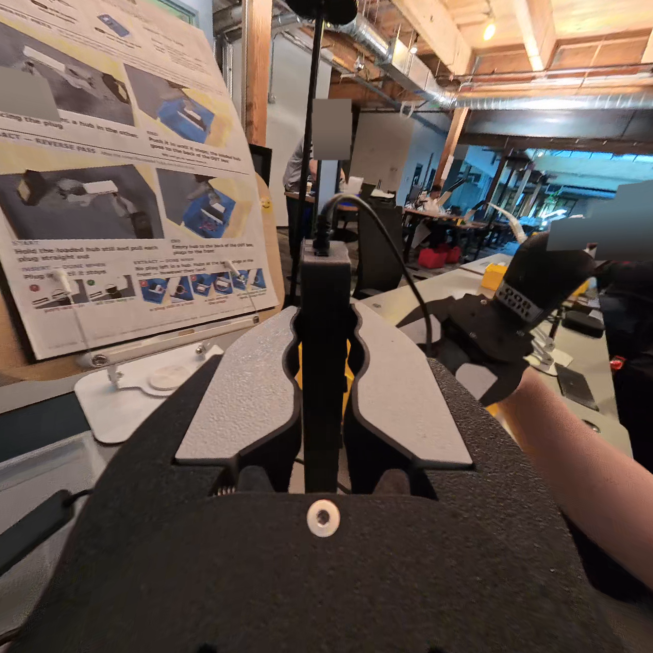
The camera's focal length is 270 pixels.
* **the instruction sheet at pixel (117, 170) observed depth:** 11.5 inches
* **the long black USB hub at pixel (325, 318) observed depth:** 4.7 inches
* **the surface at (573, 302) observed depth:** 55.8 inches
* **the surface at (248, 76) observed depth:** 95.3 inches
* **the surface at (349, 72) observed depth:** 190.7 inches
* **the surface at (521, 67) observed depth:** 177.6 inches
